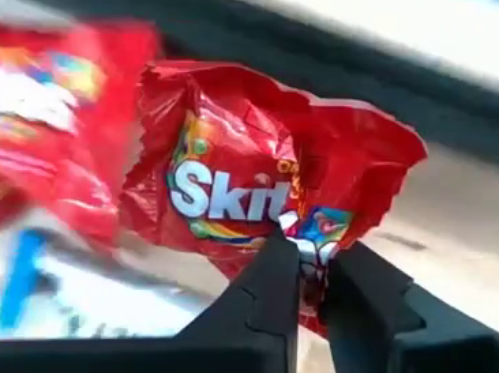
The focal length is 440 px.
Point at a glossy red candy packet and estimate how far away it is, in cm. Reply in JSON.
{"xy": [33, 97], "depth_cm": 12.3}
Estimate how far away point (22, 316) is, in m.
0.142
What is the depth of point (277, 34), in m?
0.131
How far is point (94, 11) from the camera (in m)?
0.135
